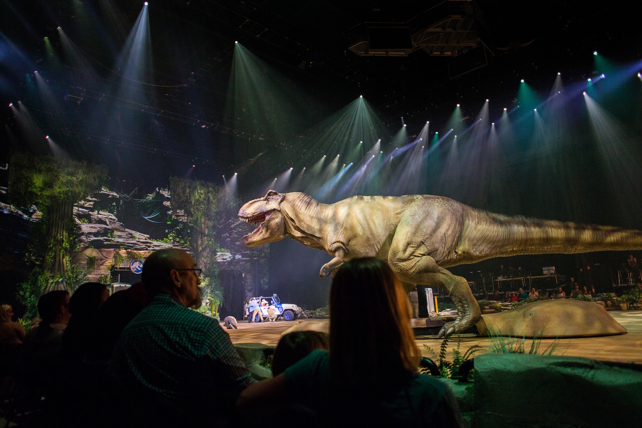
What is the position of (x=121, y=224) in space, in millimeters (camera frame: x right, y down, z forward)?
(-7150, 360, 13797)

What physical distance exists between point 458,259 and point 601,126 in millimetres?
9782

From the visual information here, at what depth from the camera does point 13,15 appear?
8.20 m

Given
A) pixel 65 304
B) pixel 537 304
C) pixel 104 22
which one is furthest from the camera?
pixel 104 22

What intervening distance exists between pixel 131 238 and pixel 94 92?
534cm

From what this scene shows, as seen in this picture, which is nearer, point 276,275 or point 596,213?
point 596,213

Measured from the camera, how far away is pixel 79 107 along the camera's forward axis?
11617 millimetres

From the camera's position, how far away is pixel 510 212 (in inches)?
523

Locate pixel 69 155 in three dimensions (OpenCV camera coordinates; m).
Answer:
(-8.37, -1.96, 12.78)

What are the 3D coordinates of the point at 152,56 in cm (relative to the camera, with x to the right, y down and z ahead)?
(-430, -402, 983)

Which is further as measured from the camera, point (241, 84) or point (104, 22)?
point (241, 84)

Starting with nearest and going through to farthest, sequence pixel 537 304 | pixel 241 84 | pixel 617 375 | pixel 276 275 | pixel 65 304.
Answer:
pixel 617 375 → pixel 65 304 → pixel 537 304 → pixel 241 84 → pixel 276 275

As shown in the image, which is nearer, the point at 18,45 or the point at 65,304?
the point at 65,304

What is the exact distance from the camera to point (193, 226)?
1582 centimetres

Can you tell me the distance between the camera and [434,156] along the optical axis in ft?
49.0

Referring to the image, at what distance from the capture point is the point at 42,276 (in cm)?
1169

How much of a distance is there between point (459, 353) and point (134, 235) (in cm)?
1383

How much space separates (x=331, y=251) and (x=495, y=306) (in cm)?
539

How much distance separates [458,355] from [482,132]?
12.3 meters

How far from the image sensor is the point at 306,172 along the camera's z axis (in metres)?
17.0

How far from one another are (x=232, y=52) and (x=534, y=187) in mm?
10404

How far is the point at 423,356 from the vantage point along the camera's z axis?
2.87 meters

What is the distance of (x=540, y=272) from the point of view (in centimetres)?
1252
